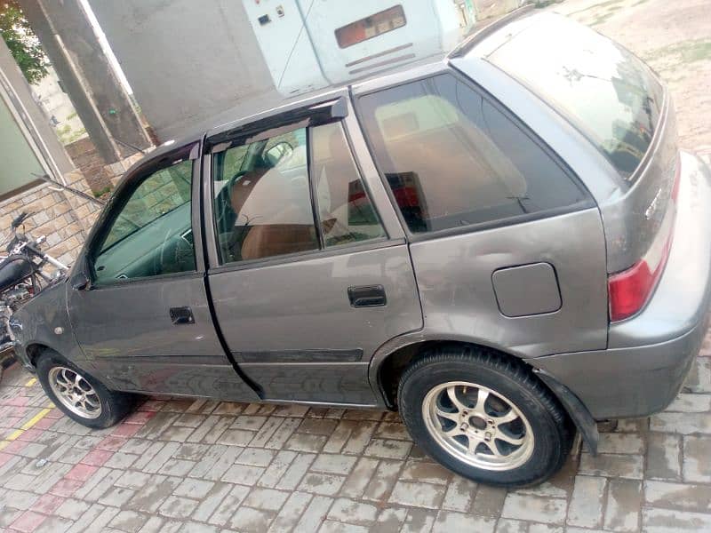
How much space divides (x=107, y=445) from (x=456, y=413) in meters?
2.66

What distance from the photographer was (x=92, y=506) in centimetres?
326

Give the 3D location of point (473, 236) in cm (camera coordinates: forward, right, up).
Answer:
(205, 43, 11)

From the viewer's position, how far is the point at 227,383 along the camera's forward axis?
3.09m

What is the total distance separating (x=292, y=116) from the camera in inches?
96.4

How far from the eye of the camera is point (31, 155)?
721cm

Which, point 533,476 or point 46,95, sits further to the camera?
point 46,95

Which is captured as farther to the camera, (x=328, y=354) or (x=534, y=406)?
(x=328, y=354)

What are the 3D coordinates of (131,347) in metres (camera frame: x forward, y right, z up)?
(3.29, -1.33, -0.48)

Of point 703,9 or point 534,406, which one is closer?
point 534,406

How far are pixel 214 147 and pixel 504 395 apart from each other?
1776 mm

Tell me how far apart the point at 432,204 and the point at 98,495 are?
2.73m

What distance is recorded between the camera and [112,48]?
7809 millimetres

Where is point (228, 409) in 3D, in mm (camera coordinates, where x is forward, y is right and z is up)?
(3803, -865, -974)

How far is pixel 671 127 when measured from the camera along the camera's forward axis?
247 cm

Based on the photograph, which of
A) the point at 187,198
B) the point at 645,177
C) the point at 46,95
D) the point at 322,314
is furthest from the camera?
the point at 46,95

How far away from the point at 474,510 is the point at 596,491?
51 cm

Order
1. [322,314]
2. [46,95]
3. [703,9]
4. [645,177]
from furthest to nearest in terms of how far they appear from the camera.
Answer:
[46,95], [703,9], [322,314], [645,177]

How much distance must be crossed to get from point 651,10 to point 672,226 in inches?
391

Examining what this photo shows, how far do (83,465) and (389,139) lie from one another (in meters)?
3.08

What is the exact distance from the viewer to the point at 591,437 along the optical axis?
2146mm

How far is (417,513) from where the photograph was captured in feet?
8.13

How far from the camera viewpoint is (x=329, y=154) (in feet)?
7.77
